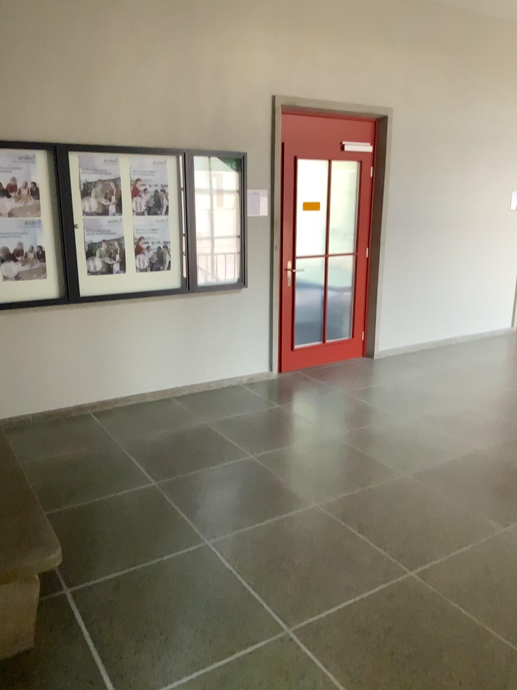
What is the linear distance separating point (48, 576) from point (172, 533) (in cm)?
61

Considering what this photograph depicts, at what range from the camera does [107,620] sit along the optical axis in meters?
2.24

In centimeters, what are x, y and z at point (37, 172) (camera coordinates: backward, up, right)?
(-395, 114, -152)

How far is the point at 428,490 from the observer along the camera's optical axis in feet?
10.6

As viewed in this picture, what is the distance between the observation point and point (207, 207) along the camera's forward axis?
4703mm

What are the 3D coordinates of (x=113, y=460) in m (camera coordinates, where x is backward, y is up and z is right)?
(-3.60, -0.78, -0.91)

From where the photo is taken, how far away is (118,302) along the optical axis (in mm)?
4477

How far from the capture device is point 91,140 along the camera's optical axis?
4.11m

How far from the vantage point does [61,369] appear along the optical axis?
4.34 metres

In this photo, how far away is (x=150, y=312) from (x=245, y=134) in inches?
66.1

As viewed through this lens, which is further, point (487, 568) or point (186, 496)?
point (186, 496)

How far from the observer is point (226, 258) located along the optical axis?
194 inches

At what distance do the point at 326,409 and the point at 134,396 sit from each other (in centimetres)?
156

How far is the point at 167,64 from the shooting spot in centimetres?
428

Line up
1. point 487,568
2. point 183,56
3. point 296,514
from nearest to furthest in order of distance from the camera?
1. point 487,568
2. point 296,514
3. point 183,56

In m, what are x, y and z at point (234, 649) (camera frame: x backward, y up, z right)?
(-2.12, -1.16, -0.09)

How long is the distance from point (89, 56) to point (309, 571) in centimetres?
360

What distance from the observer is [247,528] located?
2869 mm

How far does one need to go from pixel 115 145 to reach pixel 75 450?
2203 mm

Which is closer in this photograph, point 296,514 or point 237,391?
point 296,514

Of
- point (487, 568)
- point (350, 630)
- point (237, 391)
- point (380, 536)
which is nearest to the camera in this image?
point (350, 630)

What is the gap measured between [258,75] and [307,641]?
4145 mm

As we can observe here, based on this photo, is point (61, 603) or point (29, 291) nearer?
point (61, 603)
